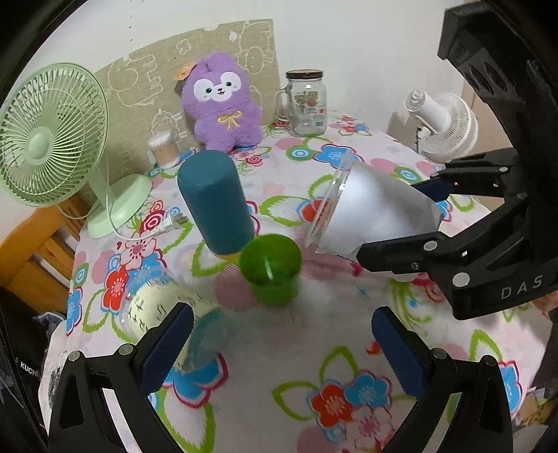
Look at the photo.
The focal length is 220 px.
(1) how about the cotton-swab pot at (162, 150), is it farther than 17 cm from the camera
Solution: yes
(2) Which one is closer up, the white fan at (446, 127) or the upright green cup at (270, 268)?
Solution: Closer: the upright green cup
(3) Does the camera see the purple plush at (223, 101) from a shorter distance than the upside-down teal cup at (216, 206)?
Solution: no
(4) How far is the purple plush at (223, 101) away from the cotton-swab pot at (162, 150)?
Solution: 16.0 cm or so.
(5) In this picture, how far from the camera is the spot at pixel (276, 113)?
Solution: Its depth is about 46.8 cm.
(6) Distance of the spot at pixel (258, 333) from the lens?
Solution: Depth: 18.1 cm.
